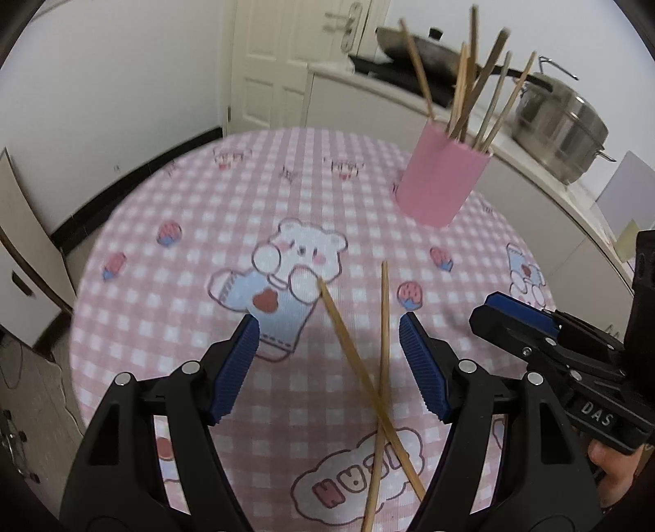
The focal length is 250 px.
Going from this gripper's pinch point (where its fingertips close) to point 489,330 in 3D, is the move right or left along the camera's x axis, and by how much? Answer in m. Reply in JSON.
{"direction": "right", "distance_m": 0.087}

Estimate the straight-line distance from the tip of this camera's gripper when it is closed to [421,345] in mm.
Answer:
54

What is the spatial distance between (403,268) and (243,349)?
0.576 feet

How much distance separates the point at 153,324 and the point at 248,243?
0.110m

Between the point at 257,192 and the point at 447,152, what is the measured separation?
0.660 ft

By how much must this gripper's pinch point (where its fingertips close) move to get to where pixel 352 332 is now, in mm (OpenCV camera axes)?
(17, 26, 55)

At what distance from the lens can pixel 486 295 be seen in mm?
232

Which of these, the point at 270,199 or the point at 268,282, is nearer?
the point at 268,282

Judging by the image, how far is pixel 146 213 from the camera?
21.5 centimetres

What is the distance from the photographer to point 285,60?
98.5 cm

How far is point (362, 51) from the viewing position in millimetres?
790

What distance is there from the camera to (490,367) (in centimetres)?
18.0

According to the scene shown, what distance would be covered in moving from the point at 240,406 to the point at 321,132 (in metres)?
0.387

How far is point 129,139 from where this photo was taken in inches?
38.71

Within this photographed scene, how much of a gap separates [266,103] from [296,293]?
139.1cm

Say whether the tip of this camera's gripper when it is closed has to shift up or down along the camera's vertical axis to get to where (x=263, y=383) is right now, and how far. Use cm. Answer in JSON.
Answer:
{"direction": "down", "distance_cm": 5.3}

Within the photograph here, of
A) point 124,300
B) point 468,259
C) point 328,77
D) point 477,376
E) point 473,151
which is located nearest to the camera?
point 477,376

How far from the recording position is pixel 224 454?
112 mm

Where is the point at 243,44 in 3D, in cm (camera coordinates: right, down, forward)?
(-48.8, -117.7, 100.8)

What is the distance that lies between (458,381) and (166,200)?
0.292 metres

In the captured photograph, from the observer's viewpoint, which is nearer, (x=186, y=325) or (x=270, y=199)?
(x=186, y=325)

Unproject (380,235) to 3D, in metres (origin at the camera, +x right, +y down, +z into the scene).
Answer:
(0.052, -0.017, 0.255)

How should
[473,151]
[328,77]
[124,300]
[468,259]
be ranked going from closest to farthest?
[124,300]
[473,151]
[468,259]
[328,77]

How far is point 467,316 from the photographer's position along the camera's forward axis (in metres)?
0.211

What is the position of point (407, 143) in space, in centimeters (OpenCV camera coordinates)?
(17.2, -24.1, 50.6)

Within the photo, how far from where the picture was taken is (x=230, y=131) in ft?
4.977

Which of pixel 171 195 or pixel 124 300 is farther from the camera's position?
pixel 171 195
